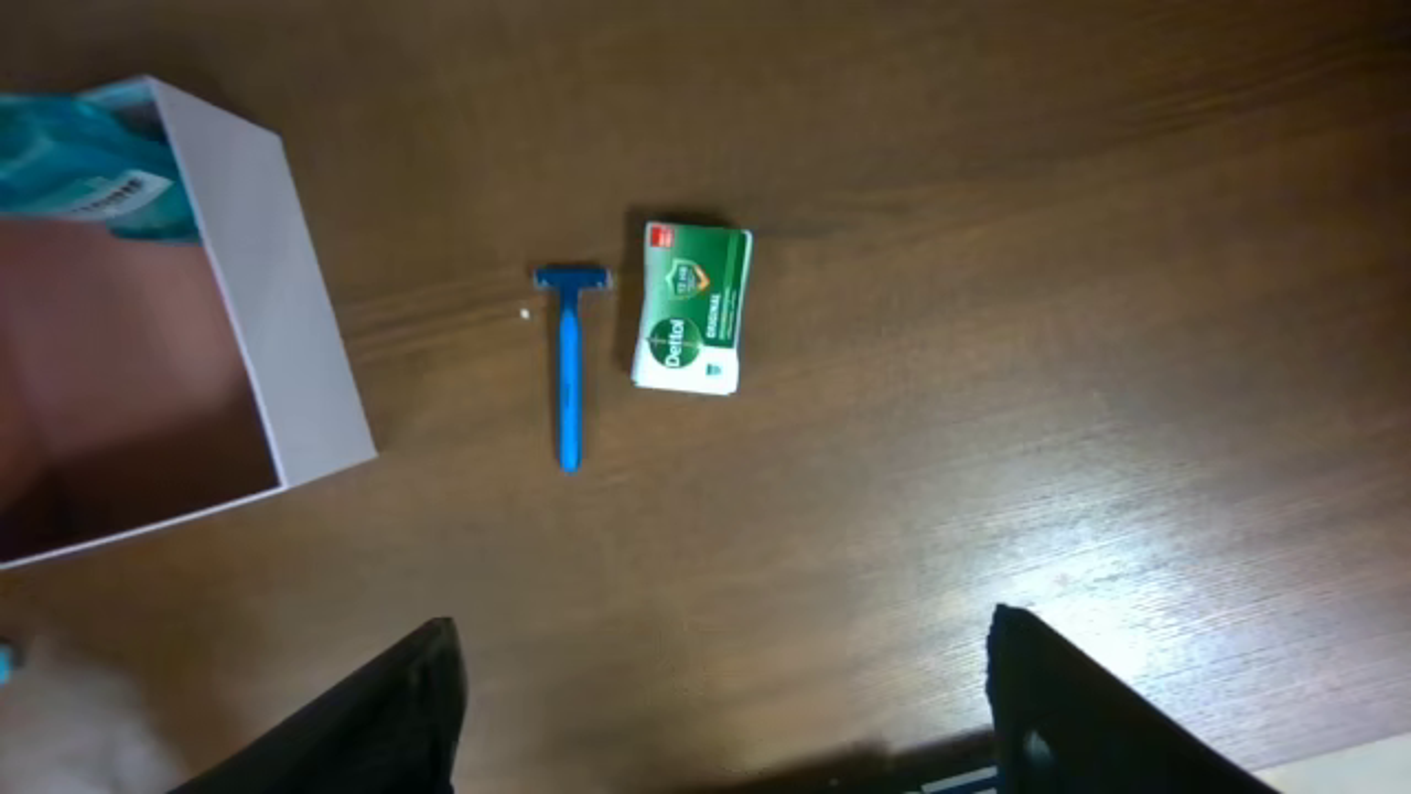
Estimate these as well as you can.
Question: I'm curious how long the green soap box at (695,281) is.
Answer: 86 millimeters

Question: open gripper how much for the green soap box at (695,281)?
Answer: 51 millimeters

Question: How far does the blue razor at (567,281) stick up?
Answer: 17 millimeters

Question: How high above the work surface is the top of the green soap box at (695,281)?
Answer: 30 millimeters

